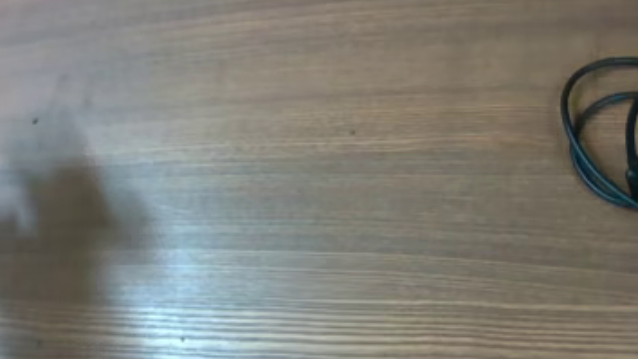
farther item, the point at <119, 130> vs the point at <372, 157>:
point at <119, 130>
farther item, the point at <8, 264> vs the point at <181, 347>:
point at <8, 264>
farther item, the point at <604, 177> vs the point at <267, 134>:
point at <267, 134>
the point at <298, 356> depth estimate (millimeters):
400
est. distance the point at <119, 130> to the point at <8, 264> (millimeters):
144
the point at <181, 347> distance from the point at <372, 157> (millimeters):
199
